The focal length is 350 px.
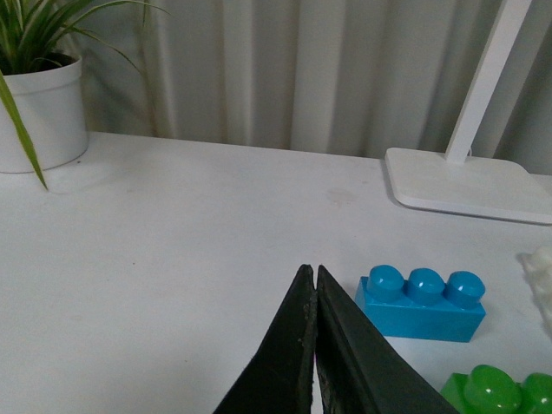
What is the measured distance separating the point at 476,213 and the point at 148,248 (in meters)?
0.411

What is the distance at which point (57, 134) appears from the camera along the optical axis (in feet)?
1.588

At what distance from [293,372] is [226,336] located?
0.243 m

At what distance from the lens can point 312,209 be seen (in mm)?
454

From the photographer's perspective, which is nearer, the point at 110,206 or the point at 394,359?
the point at 394,359

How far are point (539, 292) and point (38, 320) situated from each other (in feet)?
1.544

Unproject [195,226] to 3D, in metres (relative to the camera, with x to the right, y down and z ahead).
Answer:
(-0.096, 0.023, 0.413)

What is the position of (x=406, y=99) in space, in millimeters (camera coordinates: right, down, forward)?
(222, -183, 589)

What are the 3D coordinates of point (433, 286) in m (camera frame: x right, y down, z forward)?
(0.122, 0.062, 0.267)

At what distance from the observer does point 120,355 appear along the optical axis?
0.267 m

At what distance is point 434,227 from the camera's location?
1.417 ft

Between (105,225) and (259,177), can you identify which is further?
(259,177)

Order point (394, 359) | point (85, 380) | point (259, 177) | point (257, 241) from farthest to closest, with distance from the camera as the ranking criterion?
point (259, 177) > point (257, 241) > point (85, 380) > point (394, 359)

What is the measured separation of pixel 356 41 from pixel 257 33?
0.524ft

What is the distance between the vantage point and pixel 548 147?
59.2 cm

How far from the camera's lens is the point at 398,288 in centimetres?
26.9

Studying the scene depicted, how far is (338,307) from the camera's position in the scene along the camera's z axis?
79 millimetres

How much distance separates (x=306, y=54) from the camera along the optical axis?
570 millimetres

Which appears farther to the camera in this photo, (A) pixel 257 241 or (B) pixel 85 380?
(A) pixel 257 241

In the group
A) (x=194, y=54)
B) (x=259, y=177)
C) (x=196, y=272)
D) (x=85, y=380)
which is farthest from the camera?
(x=194, y=54)

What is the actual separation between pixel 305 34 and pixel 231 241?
368mm

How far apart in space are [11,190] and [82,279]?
0.223 m

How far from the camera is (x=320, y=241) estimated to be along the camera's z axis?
1.308 ft
